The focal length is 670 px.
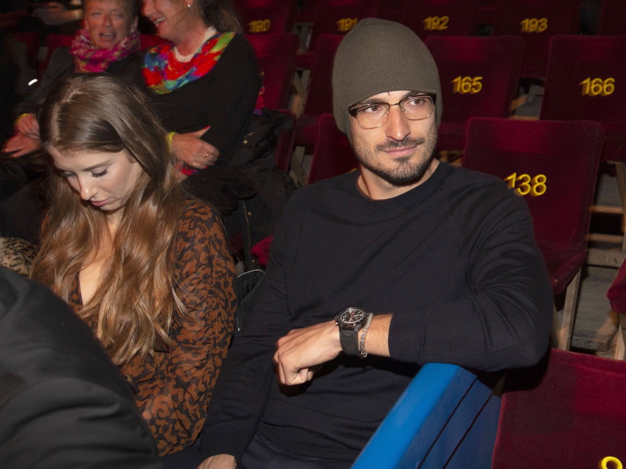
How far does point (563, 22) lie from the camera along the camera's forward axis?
13.0 ft

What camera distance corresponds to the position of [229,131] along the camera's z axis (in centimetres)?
261

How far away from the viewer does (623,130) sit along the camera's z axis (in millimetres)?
3020

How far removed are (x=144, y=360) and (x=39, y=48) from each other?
417cm

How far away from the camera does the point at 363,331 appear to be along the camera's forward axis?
121 cm

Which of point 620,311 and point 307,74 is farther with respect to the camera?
point 307,74

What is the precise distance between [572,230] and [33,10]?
4.69m

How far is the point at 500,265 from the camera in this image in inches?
49.2

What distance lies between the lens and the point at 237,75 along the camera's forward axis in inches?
103

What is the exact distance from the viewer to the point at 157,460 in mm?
782

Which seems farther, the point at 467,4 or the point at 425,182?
the point at 467,4

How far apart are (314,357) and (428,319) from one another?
229mm

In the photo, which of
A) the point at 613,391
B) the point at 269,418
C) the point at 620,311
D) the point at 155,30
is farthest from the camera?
the point at 155,30

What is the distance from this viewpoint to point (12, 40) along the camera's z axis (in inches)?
153

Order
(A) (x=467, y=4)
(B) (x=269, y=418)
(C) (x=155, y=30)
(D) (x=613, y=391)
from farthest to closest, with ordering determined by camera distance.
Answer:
(C) (x=155, y=30), (A) (x=467, y=4), (B) (x=269, y=418), (D) (x=613, y=391)

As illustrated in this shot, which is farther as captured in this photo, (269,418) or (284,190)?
(284,190)

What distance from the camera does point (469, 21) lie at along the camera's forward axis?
414cm

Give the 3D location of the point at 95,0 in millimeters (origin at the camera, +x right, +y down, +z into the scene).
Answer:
(-1001, -1078, 3100)

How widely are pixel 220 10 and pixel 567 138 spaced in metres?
1.52

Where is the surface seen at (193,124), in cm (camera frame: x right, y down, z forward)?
(-48, -44, 269)

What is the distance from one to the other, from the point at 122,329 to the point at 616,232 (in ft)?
8.89

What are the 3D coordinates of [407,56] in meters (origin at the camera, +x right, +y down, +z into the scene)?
(0.21, -0.40, 1.48)

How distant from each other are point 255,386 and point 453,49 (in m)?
2.57
